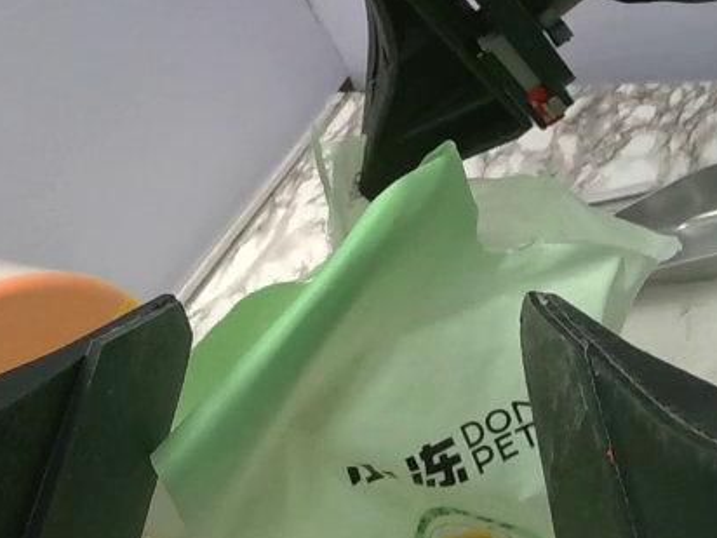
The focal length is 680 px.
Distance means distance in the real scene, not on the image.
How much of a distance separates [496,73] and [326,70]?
0.653 m

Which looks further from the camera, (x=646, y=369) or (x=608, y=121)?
(x=608, y=121)

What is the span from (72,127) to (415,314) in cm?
52.8

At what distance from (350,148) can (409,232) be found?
0.106 m

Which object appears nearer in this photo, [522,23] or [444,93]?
[522,23]

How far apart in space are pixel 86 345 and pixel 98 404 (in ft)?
0.038

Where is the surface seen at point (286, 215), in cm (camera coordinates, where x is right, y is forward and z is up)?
(-7.6, 72.6, 5.8)

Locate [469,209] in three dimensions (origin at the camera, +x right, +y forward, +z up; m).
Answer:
(0.030, 0.187, 0.016)

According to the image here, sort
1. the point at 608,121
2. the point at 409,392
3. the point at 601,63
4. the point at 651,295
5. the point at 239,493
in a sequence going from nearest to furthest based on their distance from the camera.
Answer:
the point at 239,493, the point at 409,392, the point at 651,295, the point at 608,121, the point at 601,63

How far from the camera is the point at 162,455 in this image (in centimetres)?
13.5

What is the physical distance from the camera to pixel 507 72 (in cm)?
23.5

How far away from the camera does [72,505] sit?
97 millimetres

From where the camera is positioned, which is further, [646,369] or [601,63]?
[601,63]

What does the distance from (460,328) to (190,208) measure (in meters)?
0.578

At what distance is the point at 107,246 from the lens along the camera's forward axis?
25.96 inches

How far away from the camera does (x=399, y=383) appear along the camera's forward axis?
0.606 feet

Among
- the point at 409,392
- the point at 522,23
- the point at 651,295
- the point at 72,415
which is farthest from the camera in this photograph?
the point at 651,295

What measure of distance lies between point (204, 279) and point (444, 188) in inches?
22.36

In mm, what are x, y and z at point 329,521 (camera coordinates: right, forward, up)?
(-7, 181, -65)

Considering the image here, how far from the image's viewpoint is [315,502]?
0.585 feet

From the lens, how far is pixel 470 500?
0.612ft

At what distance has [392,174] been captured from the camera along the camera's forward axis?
287 millimetres

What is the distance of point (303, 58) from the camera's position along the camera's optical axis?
82.4 centimetres
